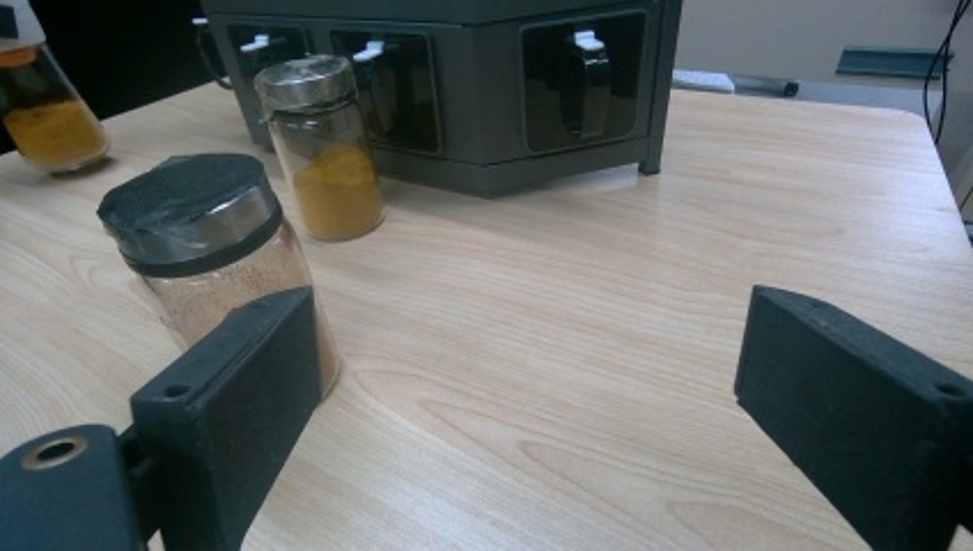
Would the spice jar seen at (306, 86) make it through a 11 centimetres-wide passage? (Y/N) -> Y
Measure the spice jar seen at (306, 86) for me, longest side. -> 11.7 centimetres end to end.
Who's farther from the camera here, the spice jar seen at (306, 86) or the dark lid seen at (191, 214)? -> the spice jar
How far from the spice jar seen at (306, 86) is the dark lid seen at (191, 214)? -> Around 16.1 centimetres, point to point.
